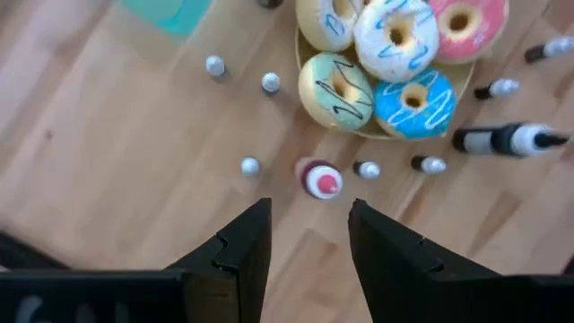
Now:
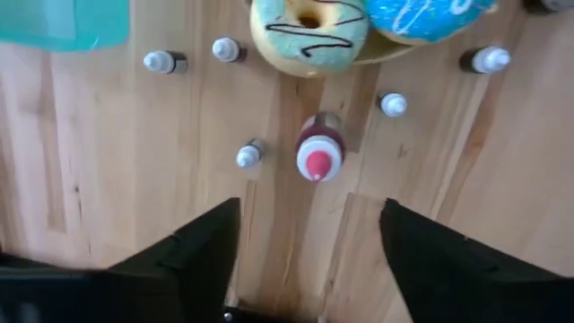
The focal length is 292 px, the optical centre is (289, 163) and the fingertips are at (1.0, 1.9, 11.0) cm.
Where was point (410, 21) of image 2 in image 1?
[400, 120]
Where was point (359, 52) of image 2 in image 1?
[362, 125]
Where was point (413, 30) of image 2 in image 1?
[399, 127]
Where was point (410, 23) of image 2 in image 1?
[399, 122]
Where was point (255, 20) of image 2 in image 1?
[307, 73]
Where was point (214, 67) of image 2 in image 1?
[247, 90]
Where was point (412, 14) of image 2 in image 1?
[402, 117]
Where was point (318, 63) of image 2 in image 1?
[340, 119]
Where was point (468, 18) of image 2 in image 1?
[431, 134]
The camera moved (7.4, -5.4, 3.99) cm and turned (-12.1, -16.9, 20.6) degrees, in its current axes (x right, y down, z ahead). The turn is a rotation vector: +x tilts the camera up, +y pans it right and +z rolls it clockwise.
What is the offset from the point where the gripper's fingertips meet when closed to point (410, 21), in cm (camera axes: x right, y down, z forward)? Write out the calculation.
Same point in image 1: (400, 120)
Lens distortion: small
Without the rotation = (400, 120) rotated by (12.1, 16.9, -20.6) degrees = (484, -24)
Shift in x = 484 − 410 = 74 px
Pixels from centre = 484 − 289 = 195 px
Depth = (focal length × move right − pixels from centre × move ahead) ÷ shift = (292 × 7.4 − 195 × 3.99) ÷ 74 = (2160.8 − 778.05) ÷ 74 = 1382.75 ÷ 74 = 18.7 cm
Right of the camera ≈ 7.8 cm
Down from the camera ≈ -9.2 cm
From the fingertips = (right, down, depth) − fingertips = (7.8, -9.2, 18.7) − (1.0, 1.9, 11.0) = (6.8, -11.1, 7.7) cm
Is that point where the fingertips would close? no
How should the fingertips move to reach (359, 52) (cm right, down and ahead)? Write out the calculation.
Same point in image 1: (362, 125)
Lens distortion: small
Without the rotation = (362, 125) rotated by (12.1, 16.9, -20.6) degrees = (436, 5)
Shift in x = 436 − 359 = 77 px
Pixels from centre = 436 − 289 = 147 px
Depth = (focal length × move right − pixels from centre × move ahead) ÷ shift = (292 × 7.4 − 147 × 3.99) ÷ 77 = (2160.8 − 586.53) ÷ 77 = 1574.27 ÷ 77 = 20.4 cm
Right of the camera = (x − centre x) × depth ÷ focal length = (359 − 289) × 20.4 ÷ 292 = 4.9 cm
Down from the camera = (y − centre y) × depth ÷ focal length = (52 − 163) × 20.4 ÷ 292 = -7.8 cm
From the fingertips = (right, down, depth) − fingertips = (4.9, -7.8, 20.4) − (1.0, 1.9, 11.0) = (3.9, -9.7, 9.4) cm
Is that point where the fingertips would close? no
